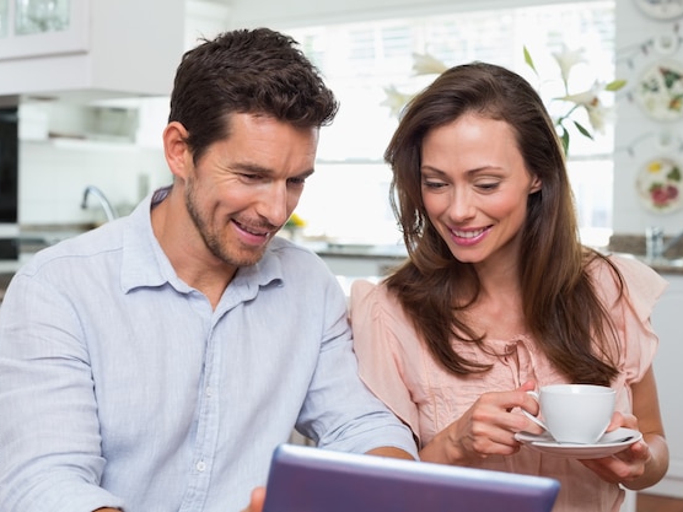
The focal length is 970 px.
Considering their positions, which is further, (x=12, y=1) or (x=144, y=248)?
(x=12, y=1)

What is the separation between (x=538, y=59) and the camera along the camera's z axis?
5939 millimetres

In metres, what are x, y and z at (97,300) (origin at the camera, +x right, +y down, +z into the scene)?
(-0.36, 0.07, 1.45)

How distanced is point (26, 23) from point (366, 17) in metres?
3.38

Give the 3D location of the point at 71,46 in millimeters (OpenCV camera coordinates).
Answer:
(-857, -668, 3105)

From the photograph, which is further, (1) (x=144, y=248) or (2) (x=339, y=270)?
(2) (x=339, y=270)

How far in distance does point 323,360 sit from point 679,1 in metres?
4.11

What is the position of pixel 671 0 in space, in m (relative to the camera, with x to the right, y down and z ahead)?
(1.73, -1.34, 5.06)

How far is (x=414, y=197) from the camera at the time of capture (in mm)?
1780

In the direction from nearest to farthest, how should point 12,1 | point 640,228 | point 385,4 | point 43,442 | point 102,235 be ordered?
point 43,442, point 102,235, point 12,1, point 640,228, point 385,4

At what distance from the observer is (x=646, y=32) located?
204 inches

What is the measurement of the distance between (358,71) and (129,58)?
11.6 feet

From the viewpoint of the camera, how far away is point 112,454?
144cm

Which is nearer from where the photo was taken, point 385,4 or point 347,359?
point 347,359

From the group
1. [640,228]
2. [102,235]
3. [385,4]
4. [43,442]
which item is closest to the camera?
[43,442]

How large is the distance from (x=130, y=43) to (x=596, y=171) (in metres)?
3.31

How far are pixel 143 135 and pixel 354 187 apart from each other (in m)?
1.46

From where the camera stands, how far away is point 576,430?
1280 millimetres

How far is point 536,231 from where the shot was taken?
1788 millimetres

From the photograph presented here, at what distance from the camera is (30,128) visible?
220 inches

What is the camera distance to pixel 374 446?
1536 mm

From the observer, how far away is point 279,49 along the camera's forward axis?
59.2 inches

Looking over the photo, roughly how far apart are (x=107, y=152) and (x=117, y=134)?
170 mm
